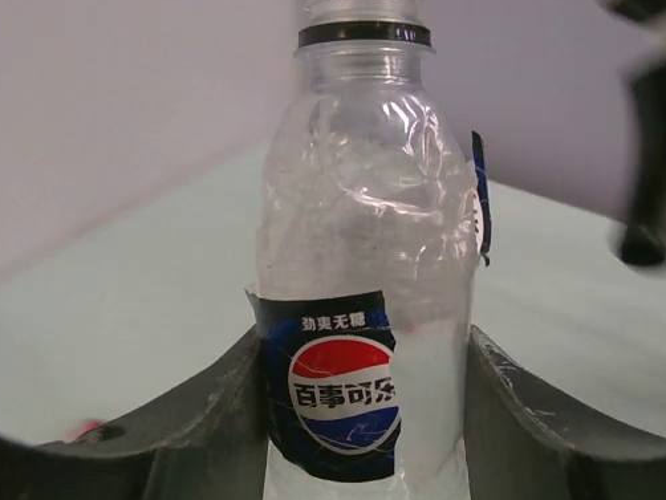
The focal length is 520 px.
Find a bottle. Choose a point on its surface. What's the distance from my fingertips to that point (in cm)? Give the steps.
Where the fingertips would meet: at (370, 336), depth ≈ 14.9 cm
Bottle: at (368, 256), depth ≈ 10.2 cm
Ahead = object depth - fingertip depth = 10.2 - 14.9 = -4.7 cm
Right of the fingertips ≈ 0.0 cm
Down from the fingertips ≈ -2.1 cm
Total distance = √(ahead² + right² + down²) = √((-4.7)² + 0.0² + (-2.1)²) = 5.1 cm
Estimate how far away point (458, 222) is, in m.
0.111
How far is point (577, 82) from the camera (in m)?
0.727
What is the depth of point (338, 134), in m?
0.107
